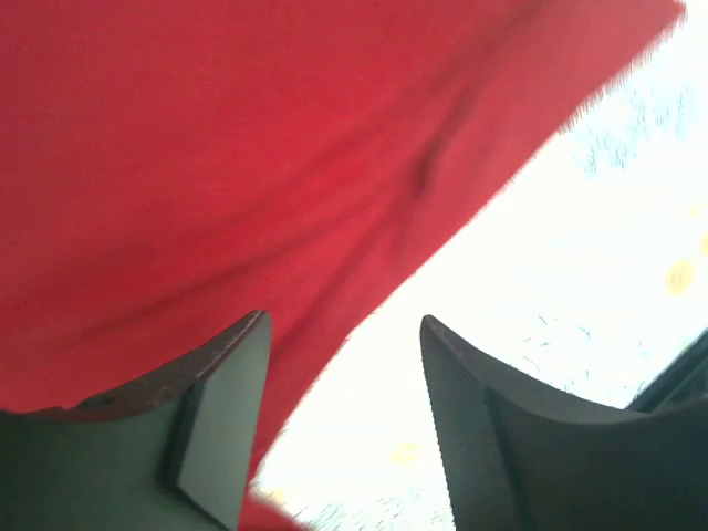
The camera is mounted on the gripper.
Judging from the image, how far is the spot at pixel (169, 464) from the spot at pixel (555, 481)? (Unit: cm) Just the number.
5.7
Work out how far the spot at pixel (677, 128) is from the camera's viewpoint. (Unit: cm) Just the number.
31.2
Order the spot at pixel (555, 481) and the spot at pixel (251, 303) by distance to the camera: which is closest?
spot at pixel (555, 481)
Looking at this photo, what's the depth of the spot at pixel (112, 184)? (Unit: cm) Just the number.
18.9
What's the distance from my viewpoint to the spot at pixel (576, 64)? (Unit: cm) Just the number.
27.0
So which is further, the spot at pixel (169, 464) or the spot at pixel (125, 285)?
spot at pixel (125, 285)
